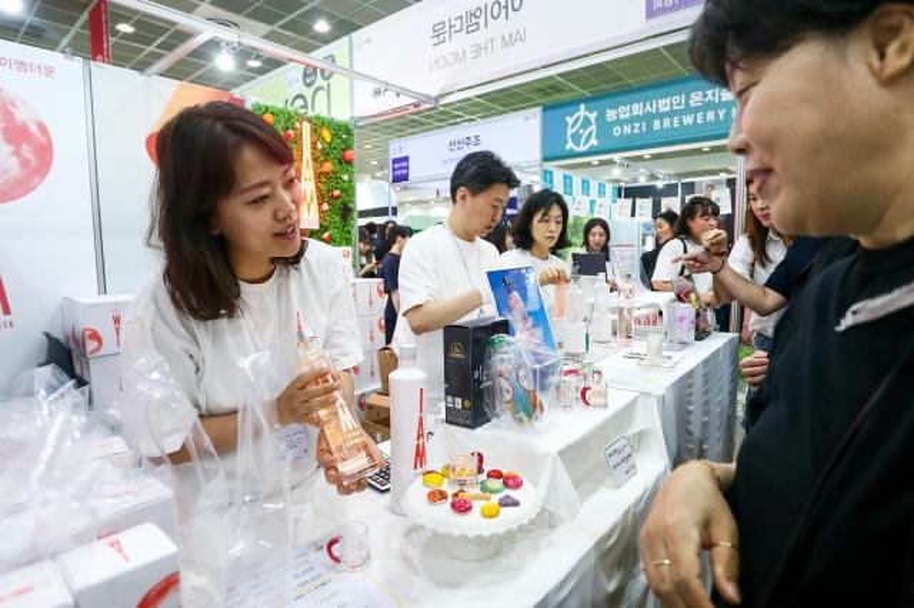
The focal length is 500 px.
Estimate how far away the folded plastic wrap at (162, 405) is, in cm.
79.2
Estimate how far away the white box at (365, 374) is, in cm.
409.6
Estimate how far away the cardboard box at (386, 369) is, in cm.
279.3
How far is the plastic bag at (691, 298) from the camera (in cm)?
246.9
